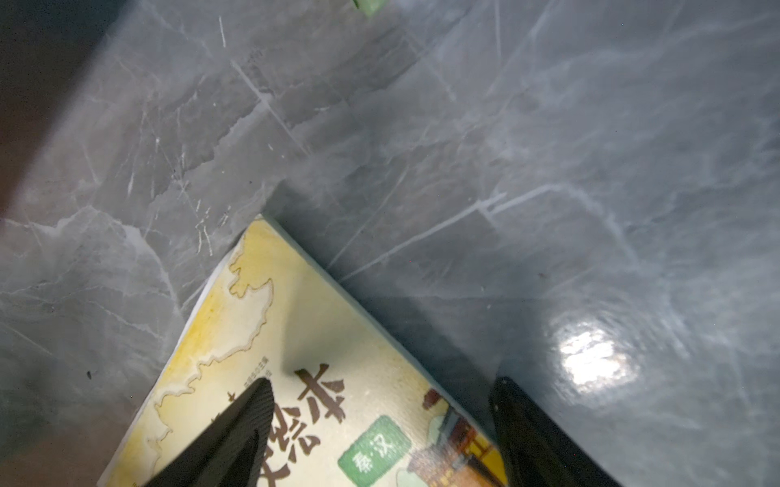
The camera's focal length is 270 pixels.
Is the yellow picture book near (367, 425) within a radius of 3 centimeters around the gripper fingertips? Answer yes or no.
Yes.

